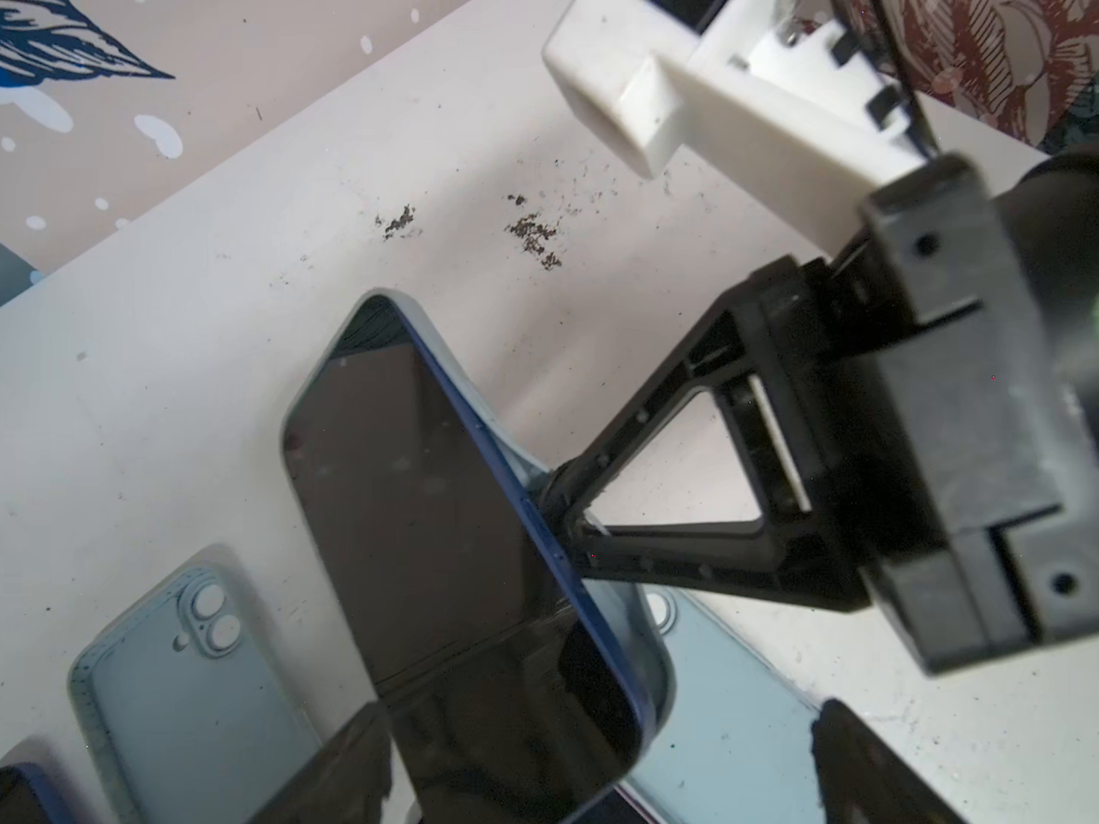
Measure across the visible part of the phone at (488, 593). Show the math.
True span ≈ 14.4 cm
Edges: (372, 297), (575, 816)
Span in pixels = √((575 - 372)² + (816 - 297)²) = 557 px
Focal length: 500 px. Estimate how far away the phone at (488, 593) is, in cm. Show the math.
Distance from the camera = focal length · true span / span in pixels = 500 · 14.4 / 557 = 12.9 cm
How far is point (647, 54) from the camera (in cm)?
10.5
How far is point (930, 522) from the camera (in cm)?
7.3
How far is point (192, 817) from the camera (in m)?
0.210
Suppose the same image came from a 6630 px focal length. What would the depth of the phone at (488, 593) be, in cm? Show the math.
Distance from the camera = focal length · true span / span in pixels = 6630 · 14.4 / 557 = 171.4 cm
